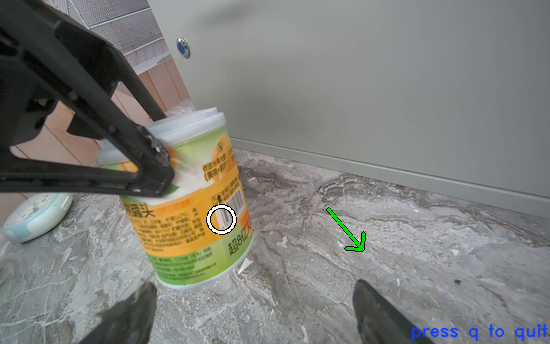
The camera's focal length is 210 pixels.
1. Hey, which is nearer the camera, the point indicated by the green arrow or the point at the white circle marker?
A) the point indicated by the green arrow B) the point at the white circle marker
B)
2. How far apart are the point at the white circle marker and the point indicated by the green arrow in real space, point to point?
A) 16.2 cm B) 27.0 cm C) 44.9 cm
A)
